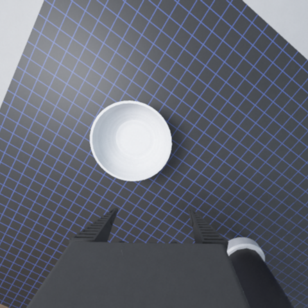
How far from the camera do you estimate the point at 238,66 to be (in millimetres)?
253

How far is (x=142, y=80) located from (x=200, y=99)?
10.0 cm

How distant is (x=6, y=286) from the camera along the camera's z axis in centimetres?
40.5

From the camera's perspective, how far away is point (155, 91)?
0.271 m

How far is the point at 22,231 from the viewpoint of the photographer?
361 mm

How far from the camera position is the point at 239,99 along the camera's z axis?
26.6cm

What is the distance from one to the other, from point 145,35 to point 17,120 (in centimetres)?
26.0

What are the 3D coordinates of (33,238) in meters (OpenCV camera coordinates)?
(-0.256, 0.180, 0.364)

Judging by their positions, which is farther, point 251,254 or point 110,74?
point 251,254

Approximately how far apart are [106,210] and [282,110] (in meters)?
0.374

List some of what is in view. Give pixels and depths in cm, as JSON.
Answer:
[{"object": "bowl", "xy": [130, 140], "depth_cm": 29.1}]

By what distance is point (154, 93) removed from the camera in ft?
0.893

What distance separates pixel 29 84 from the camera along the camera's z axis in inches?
11.05

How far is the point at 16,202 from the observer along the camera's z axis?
0.342 meters

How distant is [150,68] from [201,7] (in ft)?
0.367

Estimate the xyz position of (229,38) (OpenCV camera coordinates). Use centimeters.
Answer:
(11.7, -17.8, 24.4)
